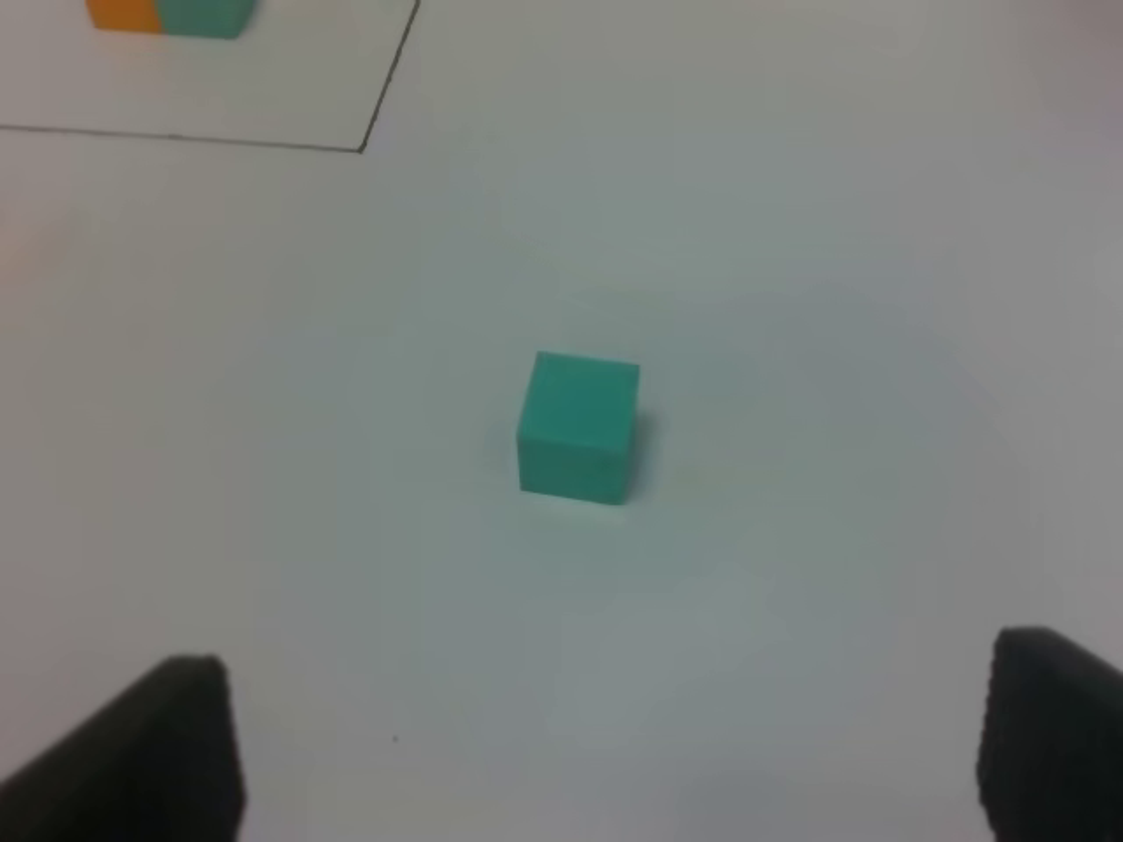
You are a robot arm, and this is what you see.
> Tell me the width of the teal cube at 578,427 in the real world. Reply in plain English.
Best guess: 0.043 meters.
